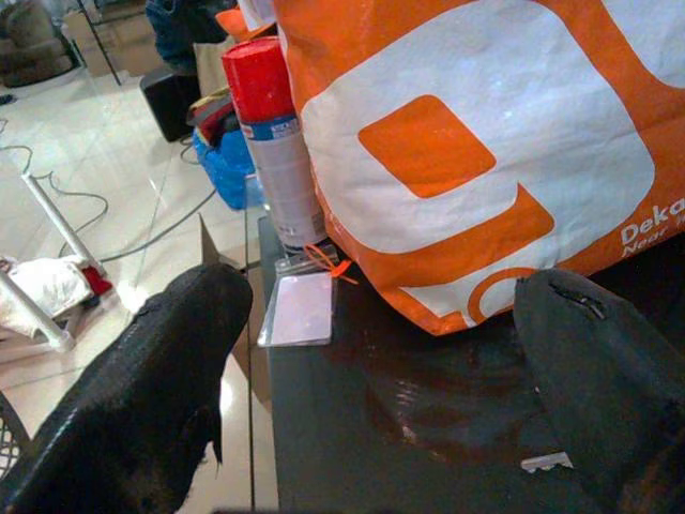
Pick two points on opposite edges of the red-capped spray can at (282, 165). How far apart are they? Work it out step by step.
Real span ≈ 18.2 cm
Edge pixels: (248, 42), (304, 243)
Span in the image = sqrt((304 - 248)^2 + (243 - 42)^2) = 209 px
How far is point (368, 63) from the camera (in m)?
0.223
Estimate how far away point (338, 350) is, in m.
0.341
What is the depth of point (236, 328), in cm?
9.2
